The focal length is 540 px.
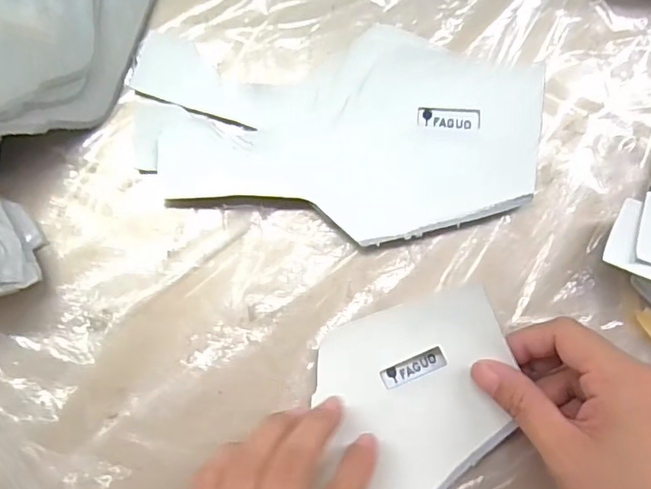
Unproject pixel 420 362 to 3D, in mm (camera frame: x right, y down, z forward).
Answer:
(52, 64, 293)

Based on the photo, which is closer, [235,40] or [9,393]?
[9,393]

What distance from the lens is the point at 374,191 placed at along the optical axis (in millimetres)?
299

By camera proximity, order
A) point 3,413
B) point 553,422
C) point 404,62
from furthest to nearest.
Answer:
point 404,62, point 3,413, point 553,422

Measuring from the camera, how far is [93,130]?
307mm

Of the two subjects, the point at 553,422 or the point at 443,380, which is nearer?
the point at 553,422

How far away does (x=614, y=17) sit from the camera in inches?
12.86

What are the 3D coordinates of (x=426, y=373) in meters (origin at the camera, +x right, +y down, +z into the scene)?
(0.054, 0.069, 0.289)

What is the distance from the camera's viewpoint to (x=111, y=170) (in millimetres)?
304

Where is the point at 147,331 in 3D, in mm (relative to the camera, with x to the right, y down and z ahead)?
(-96, 47, 291)

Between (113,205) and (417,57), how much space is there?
19.3cm

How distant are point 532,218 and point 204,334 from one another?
196mm

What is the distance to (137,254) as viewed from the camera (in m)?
0.30

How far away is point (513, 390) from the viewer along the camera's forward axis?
0.846 feet

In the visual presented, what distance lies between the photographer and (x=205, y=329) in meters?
0.30

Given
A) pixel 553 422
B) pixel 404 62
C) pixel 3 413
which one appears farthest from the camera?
pixel 404 62

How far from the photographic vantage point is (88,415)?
0.926 feet

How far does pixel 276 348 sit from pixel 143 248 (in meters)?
0.09

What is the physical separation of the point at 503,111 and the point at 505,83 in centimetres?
1.7

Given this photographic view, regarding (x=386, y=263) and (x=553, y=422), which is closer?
(x=553, y=422)

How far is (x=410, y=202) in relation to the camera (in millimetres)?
299

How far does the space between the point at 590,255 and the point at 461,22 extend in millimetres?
156

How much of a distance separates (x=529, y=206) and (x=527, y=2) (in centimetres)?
12.5
